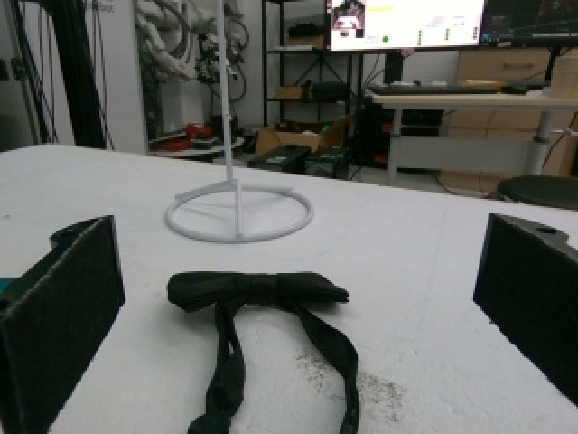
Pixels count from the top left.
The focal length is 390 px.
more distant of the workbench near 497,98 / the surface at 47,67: surface at 47,67
